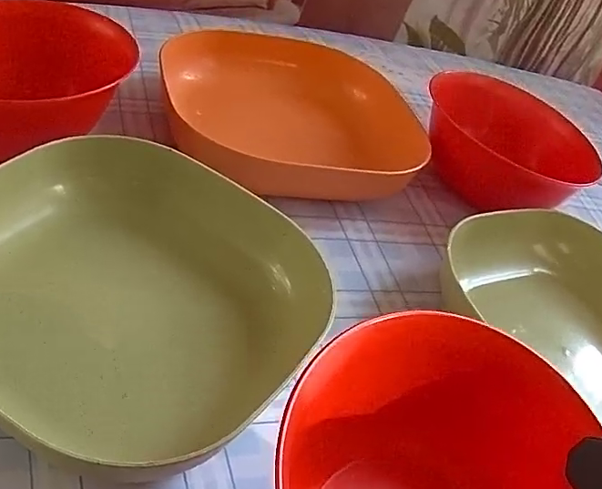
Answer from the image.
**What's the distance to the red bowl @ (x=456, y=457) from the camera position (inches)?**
8.0 inches

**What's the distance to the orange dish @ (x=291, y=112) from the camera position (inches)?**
16.2 inches

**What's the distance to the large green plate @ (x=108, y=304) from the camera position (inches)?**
10.1 inches

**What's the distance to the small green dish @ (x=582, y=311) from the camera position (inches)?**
13.8 inches

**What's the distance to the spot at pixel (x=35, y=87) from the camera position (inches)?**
13.3 inches

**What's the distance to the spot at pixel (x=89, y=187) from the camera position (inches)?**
11.2 inches

